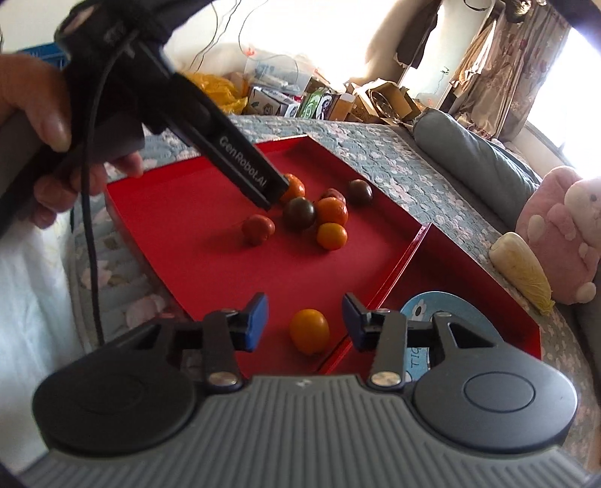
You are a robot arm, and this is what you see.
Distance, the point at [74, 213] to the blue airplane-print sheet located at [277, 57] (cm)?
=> not in view
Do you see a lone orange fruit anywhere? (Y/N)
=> Y
